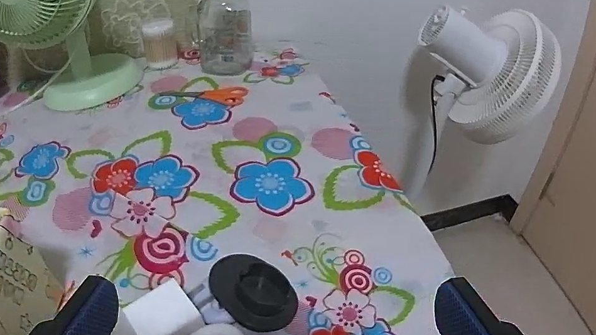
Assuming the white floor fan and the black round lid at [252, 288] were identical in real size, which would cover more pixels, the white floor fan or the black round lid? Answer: the black round lid
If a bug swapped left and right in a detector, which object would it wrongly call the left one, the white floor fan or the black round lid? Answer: the white floor fan
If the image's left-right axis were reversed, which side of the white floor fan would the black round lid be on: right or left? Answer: right
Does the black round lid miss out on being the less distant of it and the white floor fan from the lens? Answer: no
